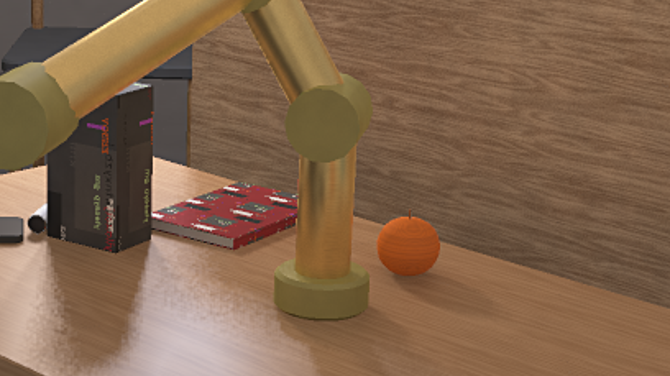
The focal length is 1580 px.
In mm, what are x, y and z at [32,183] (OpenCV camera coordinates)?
(-351, -6, 1819)

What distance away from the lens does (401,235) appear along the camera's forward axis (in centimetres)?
153.6

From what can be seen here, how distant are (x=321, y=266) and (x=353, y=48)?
0.504 m

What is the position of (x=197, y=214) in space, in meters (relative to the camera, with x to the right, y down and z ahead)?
(-0.146, 0.028, 1.687)

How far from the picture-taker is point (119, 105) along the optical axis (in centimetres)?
154.7

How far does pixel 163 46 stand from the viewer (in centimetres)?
125.8

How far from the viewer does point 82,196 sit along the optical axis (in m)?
1.591

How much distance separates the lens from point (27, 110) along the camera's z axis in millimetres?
1121

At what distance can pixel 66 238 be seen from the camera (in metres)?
1.615

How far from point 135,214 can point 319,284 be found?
26.9 cm

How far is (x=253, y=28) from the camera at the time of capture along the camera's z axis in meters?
1.394

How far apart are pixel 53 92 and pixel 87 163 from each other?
436mm

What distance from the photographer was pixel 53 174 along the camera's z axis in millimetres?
1606

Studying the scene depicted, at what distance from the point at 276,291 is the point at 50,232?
0.995ft
